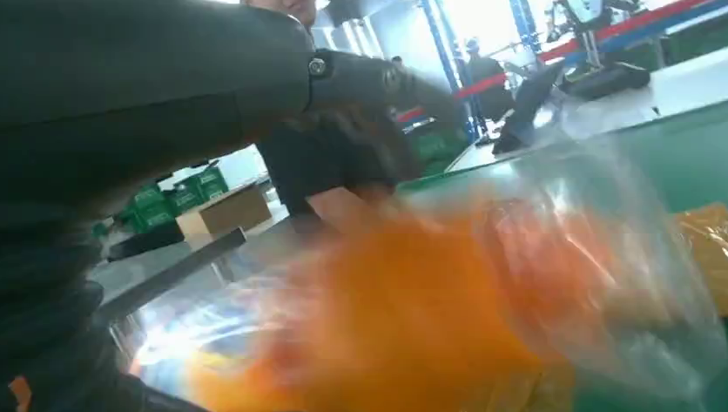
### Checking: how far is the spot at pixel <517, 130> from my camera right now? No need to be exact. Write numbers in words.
Seventy-three centimetres

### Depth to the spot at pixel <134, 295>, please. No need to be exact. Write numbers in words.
Fifty-seven centimetres

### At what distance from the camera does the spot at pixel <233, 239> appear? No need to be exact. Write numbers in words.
Seventy-two centimetres

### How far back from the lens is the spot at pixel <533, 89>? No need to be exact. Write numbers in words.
Seventy-five centimetres

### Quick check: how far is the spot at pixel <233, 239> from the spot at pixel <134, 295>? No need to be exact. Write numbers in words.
Nineteen centimetres

